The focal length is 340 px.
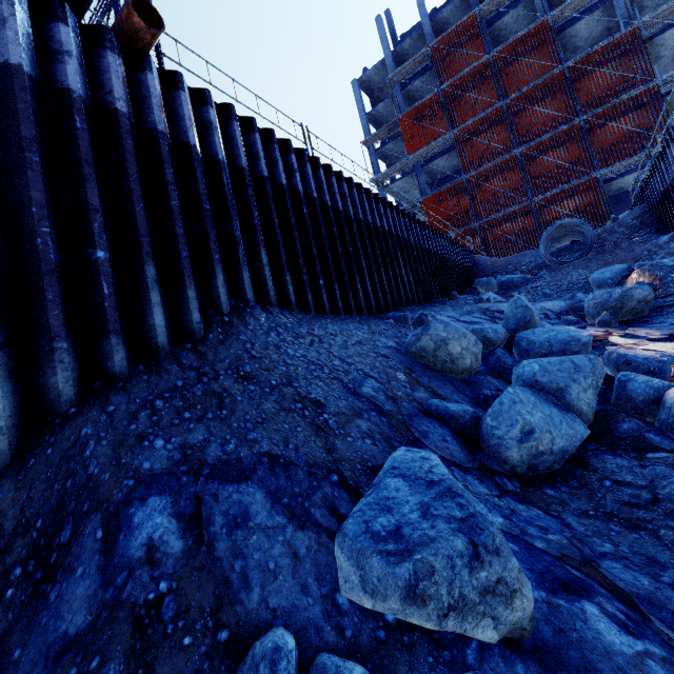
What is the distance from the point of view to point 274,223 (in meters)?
6.27

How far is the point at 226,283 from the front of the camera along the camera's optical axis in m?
5.25

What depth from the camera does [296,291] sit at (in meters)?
6.53

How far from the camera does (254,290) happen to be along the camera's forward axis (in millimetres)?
5672

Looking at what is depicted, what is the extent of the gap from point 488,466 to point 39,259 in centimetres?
507

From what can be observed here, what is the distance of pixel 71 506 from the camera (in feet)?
8.62

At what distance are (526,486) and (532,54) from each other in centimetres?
3564

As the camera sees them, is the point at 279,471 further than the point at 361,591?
Yes

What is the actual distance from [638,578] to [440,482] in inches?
67.9

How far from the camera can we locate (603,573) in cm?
242

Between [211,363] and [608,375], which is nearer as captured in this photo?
[211,363]

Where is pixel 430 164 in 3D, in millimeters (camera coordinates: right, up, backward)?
(8729, 16126, -31562)

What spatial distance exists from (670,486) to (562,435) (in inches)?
35.8

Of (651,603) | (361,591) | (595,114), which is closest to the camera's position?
(361,591)

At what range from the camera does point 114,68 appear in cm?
442

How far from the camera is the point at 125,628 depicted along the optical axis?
1.95 meters

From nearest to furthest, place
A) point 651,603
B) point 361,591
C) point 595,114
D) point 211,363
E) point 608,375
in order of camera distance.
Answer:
point 361,591 < point 651,603 < point 211,363 < point 608,375 < point 595,114

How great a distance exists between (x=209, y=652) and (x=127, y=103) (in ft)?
19.6

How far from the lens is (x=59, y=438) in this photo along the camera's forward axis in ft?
9.81

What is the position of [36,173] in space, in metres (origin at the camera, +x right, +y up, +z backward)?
(-3.09, 1.68, -3.46)

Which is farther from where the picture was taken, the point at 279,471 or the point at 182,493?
the point at 279,471

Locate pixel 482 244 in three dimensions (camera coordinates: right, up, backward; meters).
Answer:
(12.46, 7.87, -28.78)

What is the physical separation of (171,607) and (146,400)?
1.94 m
